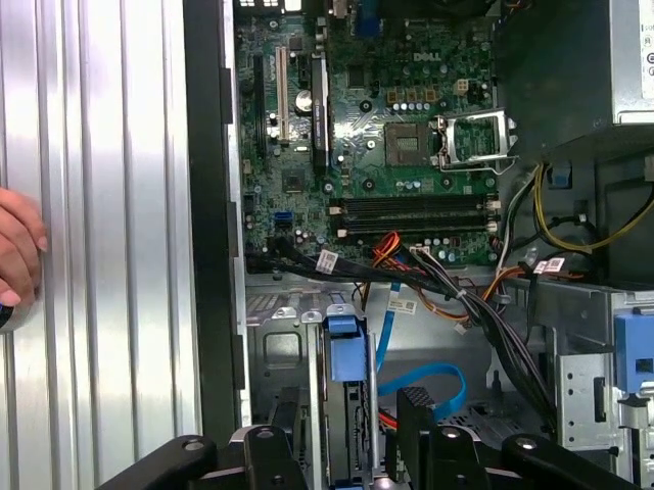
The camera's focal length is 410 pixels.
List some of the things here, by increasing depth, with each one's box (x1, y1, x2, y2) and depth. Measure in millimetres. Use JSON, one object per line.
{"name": "blue plastic drive latch", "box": [614, 314, 654, 393], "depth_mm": 240}
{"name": "blue plastic drive latch", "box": [326, 315, 367, 383], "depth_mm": 247}
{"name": "black cable bundle", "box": [261, 239, 556, 433], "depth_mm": 293}
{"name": "yellow cable", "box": [534, 165, 654, 253], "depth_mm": 368}
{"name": "yellow cable", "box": [414, 288, 468, 321], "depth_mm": 381}
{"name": "metal CPU socket bracket", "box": [430, 108, 518, 175], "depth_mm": 384}
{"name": "green motherboard", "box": [236, 15, 497, 266], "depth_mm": 387}

